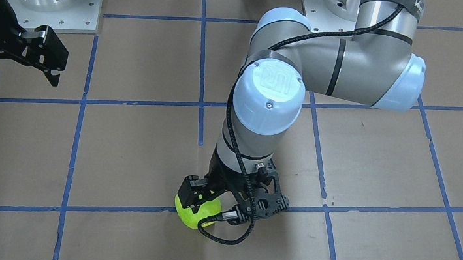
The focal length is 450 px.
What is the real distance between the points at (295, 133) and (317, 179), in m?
0.11
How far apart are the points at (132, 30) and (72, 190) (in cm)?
41.3
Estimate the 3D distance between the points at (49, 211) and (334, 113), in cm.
60.2
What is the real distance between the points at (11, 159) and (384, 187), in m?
0.73
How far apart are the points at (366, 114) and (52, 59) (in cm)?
65.5
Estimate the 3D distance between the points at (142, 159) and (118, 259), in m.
0.20
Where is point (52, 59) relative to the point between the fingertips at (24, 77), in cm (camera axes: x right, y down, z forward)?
6.6, -1.3, -6.8
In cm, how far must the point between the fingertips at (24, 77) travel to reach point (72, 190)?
29.3
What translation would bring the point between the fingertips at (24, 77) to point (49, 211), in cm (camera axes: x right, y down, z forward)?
-5.0, 21.7, 20.5
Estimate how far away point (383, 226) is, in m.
0.86
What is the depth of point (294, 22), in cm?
58.5
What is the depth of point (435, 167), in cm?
92.0
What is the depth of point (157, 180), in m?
0.88
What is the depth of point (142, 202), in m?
0.85
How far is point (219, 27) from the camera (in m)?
1.09
